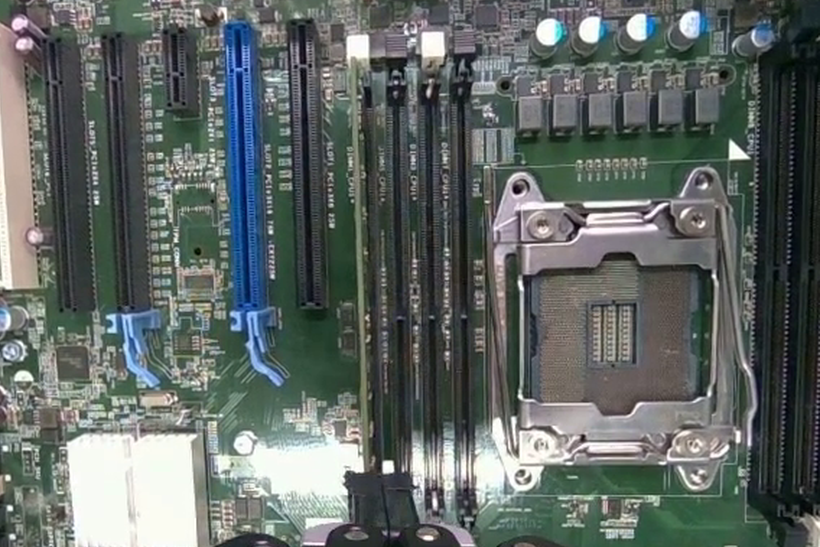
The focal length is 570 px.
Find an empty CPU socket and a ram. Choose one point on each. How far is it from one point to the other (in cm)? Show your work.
Empty CPU socket: pixel (612, 331), depth ≈ 18.0 cm
Ram: pixel (364, 253), depth ≈ 18.7 cm
Difference across the image ≈ 8.3 cm
Depth difference = 18.7 − 18.0 = 0.7 cm
Straight-line distance = √(difference across the image² + depth difference²) = √(8.3² + 0.7²) = 8.3 cm
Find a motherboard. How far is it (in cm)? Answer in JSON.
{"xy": [185, 153], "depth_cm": 19.1}
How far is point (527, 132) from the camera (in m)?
0.178
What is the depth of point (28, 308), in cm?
20.0
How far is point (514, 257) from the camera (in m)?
0.181
